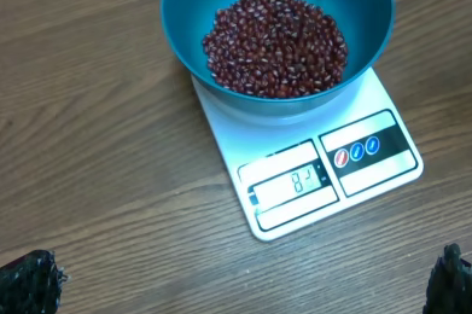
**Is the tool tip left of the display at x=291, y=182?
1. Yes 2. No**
1.

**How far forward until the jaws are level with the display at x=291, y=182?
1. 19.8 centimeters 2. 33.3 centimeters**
1.

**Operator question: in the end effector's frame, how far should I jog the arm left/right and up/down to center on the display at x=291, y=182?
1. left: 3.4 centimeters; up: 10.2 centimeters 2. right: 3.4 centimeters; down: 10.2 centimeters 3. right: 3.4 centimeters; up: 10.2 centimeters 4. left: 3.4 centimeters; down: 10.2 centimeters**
2.

